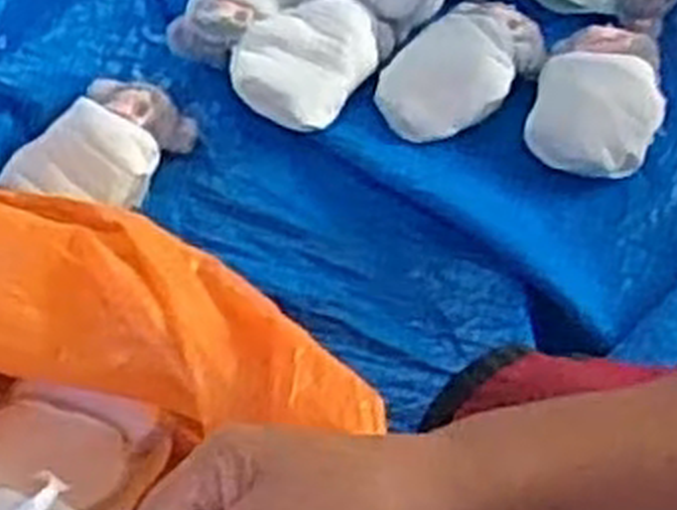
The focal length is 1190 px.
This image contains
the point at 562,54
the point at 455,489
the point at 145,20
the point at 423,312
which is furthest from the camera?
the point at 145,20

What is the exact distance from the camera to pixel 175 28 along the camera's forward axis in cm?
121.4

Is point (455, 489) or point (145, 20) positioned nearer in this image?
point (455, 489)

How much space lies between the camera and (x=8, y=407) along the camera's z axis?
90.5cm

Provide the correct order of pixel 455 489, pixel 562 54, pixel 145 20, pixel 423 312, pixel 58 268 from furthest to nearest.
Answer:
pixel 145 20 > pixel 562 54 > pixel 423 312 > pixel 58 268 > pixel 455 489

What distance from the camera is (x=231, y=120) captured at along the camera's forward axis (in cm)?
117.1

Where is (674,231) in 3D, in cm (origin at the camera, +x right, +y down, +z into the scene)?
(29.6, -2.1, 104.4)

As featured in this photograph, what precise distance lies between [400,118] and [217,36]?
199 millimetres

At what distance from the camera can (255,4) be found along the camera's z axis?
1.189 meters

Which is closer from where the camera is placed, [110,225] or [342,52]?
[110,225]

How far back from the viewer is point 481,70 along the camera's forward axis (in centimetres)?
114.0

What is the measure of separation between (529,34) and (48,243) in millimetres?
553

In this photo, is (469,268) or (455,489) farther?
(469,268)

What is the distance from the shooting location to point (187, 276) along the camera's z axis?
34.90 inches

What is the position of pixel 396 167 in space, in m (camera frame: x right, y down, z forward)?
(0.054, -0.082, 1.117)

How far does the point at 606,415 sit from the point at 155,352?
0.457 meters

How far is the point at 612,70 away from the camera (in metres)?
1.107

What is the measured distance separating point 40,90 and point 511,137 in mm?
474

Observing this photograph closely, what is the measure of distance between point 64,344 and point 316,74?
0.433 m

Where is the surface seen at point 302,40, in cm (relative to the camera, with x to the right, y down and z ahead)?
(-3.5, -21.0, 116.7)

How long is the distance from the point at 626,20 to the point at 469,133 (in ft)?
0.703

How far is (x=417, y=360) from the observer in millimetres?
975

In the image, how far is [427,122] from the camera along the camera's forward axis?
1.145 meters
